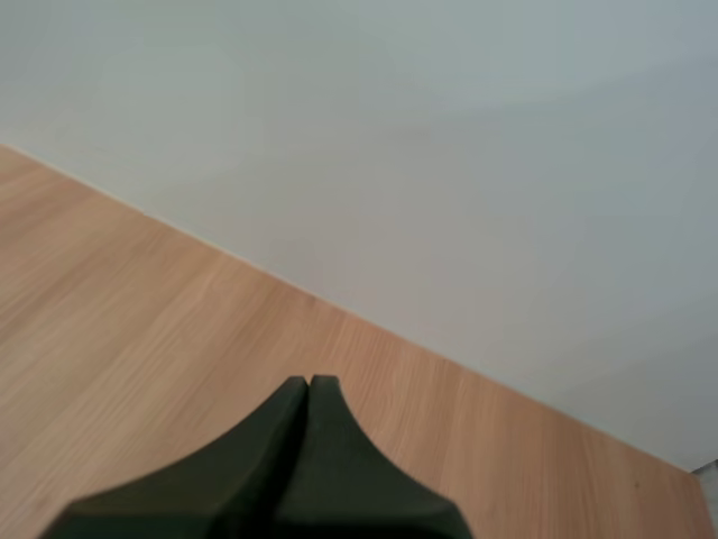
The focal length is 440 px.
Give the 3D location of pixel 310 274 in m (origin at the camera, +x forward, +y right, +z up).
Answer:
(0.559, -0.067, -0.002)

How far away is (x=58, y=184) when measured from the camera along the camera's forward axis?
554 millimetres

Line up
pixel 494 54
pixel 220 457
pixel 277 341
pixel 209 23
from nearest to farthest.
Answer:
1. pixel 220 457
2. pixel 494 54
3. pixel 209 23
4. pixel 277 341

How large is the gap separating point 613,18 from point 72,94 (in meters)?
0.574

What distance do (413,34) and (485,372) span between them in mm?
390

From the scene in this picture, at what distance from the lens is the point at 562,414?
1.750 feet

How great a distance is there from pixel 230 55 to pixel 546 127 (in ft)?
0.974

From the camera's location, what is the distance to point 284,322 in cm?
50.9

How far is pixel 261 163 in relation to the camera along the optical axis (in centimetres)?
48.0

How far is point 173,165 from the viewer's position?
0.532 meters

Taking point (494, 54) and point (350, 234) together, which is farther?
point (350, 234)

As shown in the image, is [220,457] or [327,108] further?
[327,108]

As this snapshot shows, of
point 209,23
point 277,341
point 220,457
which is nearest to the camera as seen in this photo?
point 220,457

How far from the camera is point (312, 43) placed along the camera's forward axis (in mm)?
379

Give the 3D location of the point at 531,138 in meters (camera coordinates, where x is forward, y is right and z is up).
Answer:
(0.362, 0.140, 0.112)

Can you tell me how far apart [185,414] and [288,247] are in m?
0.226

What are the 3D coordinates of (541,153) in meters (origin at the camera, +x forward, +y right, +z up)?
(0.366, 0.150, 0.101)

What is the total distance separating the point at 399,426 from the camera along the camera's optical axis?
46.3 centimetres

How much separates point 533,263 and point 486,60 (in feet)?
0.643

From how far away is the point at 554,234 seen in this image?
405 mm

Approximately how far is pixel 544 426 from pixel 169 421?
1.351 ft

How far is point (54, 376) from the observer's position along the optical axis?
1.301 feet

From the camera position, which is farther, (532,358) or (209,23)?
(532,358)
